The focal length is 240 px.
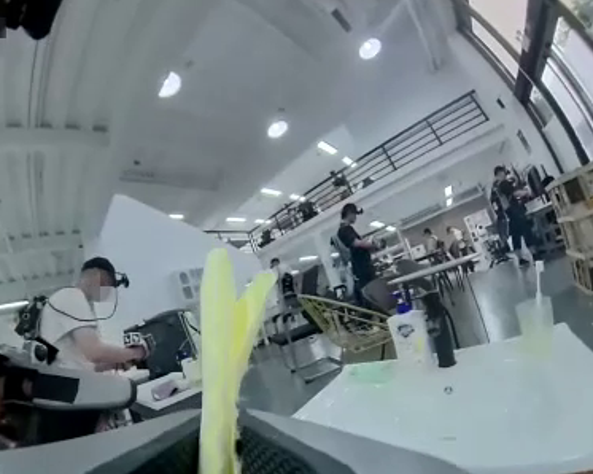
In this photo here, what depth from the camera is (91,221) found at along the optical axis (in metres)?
2.34

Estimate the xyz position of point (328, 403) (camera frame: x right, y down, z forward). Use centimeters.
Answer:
(9.5, 37.8, 49.1)

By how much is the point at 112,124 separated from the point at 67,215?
1.60 m

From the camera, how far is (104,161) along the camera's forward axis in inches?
70.07

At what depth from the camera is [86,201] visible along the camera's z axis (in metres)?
2.13

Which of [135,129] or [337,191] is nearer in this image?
[135,129]

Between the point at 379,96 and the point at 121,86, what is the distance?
559.4 centimetres

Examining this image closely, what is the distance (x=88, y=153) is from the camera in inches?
65.12

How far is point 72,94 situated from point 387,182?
576.3 centimetres

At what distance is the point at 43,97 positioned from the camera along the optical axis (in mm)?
1064

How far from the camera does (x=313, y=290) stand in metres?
2.20

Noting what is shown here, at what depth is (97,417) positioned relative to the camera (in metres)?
0.10

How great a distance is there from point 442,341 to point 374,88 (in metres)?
6.29

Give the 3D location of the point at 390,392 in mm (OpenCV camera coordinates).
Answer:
(226, 325, 469)

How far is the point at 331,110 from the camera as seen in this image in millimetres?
5618

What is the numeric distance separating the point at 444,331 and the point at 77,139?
2.51m

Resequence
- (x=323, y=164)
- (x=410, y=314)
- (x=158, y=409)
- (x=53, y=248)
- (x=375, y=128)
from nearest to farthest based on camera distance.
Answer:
(x=410, y=314) → (x=158, y=409) → (x=53, y=248) → (x=375, y=128) → (x=323, y=164)

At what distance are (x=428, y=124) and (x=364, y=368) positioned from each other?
19.852 ft

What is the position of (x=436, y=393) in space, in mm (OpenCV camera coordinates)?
(294, 283, 402)

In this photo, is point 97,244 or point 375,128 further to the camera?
point 375,128

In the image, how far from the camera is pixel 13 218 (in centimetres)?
162.8

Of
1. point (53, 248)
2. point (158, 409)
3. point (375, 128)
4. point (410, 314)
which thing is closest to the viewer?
point (410, 314)

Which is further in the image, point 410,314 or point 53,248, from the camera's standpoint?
point 53,248
